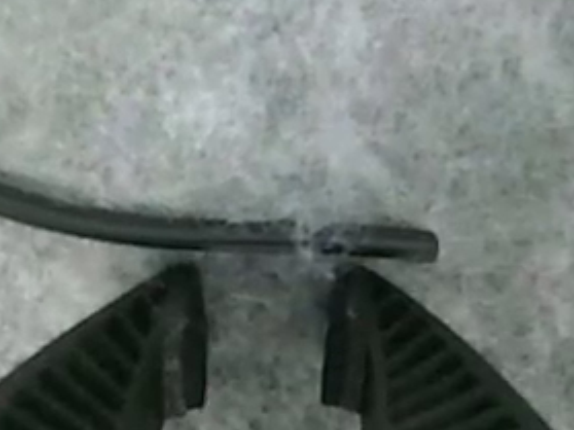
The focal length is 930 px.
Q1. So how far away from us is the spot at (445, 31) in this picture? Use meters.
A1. It's roughly 0.123 meters from the lens.

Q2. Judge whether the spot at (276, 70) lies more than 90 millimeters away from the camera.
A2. yes

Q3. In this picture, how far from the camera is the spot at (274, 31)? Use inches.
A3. It's roughly 4.8 inches from the lens.

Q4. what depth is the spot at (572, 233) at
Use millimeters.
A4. Roughly 135 millimeters.

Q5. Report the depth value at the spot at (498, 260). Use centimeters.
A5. The spot at (498, 260) sits about 13.4 centimeters away.

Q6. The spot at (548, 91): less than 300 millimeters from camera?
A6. yes

